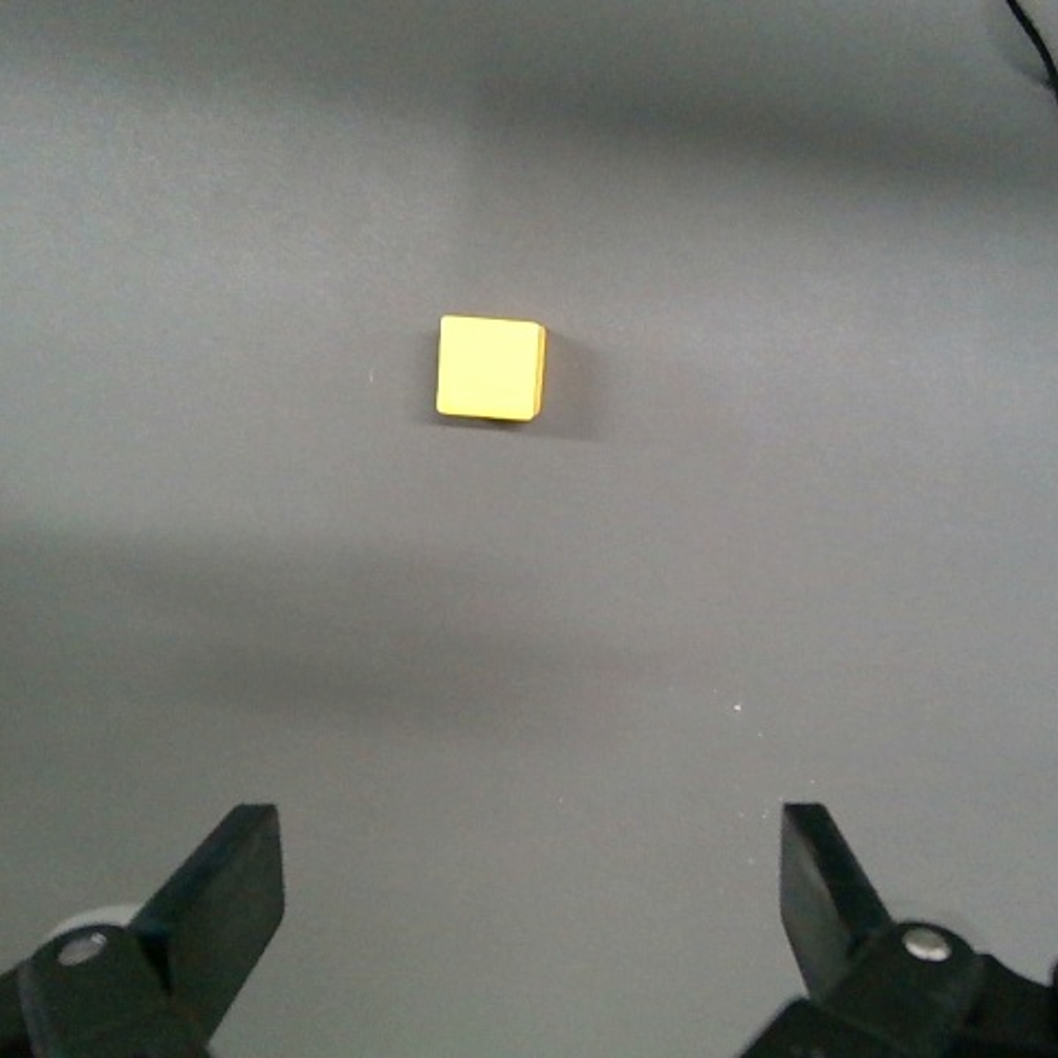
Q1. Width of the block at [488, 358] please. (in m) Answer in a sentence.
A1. The block at [488, 358] measures 0.053 m across.

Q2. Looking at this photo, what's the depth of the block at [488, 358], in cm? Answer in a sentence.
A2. From the lens, the block at [488, 358] is about 43.8 cm away.

